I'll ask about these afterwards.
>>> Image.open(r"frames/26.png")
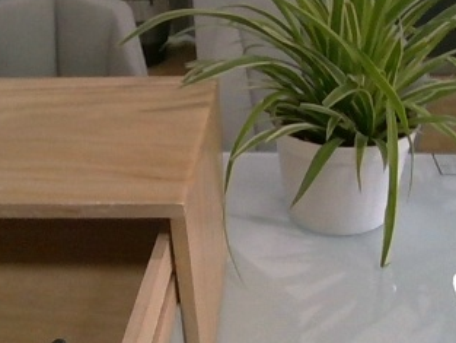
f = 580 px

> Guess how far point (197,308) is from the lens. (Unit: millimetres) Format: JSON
{"answer_mm": 446}
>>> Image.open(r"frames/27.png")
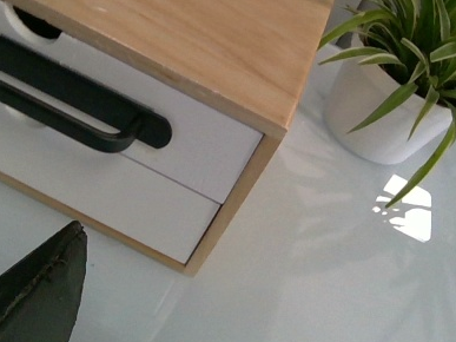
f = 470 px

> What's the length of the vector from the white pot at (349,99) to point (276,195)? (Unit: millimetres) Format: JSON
{"answer_mm": 154}
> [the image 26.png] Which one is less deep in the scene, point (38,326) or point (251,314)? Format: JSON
{"answer": "point (38,326)"}
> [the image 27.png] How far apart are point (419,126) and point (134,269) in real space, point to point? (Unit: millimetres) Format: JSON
{"answer_mm": 347}
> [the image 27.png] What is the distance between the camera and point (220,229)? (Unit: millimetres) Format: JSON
{"answer_mm": 363}
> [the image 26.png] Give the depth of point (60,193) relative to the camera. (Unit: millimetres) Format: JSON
{"answer_mm": 411}
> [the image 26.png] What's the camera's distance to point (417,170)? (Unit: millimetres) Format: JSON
{"answer_mm": 885}
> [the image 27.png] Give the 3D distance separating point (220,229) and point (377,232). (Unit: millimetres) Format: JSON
{"answer_mm": 267}
